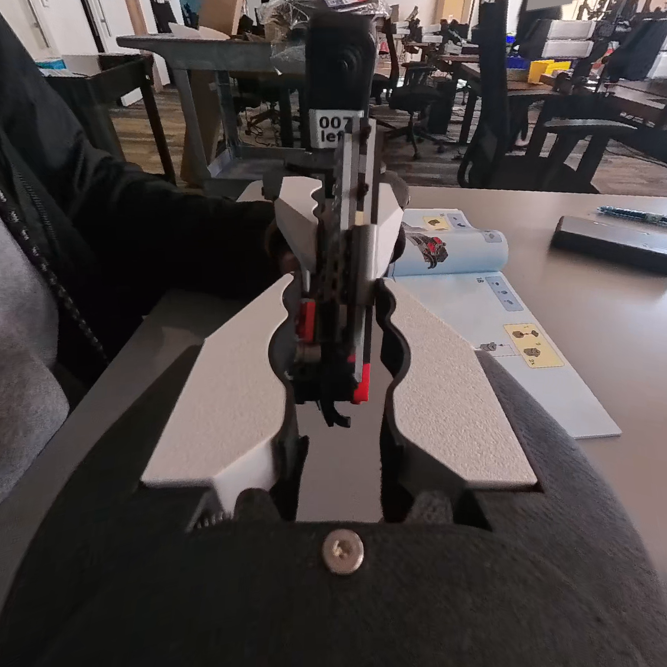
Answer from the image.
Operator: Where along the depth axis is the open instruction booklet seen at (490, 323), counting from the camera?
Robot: I'd say 31.6 cm.
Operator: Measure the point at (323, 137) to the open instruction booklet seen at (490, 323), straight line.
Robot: Best guess: 21.4 cm.
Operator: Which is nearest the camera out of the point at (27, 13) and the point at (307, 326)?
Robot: The point at (307, 326) sits closer.
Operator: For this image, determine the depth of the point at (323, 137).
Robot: Roughly 25.3 cm from the viewpoint.
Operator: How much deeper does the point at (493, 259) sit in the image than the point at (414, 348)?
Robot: About 26.3 cm.
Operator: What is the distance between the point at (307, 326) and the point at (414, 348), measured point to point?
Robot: About 5.2 cm, straight-line.
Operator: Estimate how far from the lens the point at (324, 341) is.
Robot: The camera is 13.9 cm from the point at (324, 341).
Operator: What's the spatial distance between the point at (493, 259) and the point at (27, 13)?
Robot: Roughly 472.2 cm in a straight line.
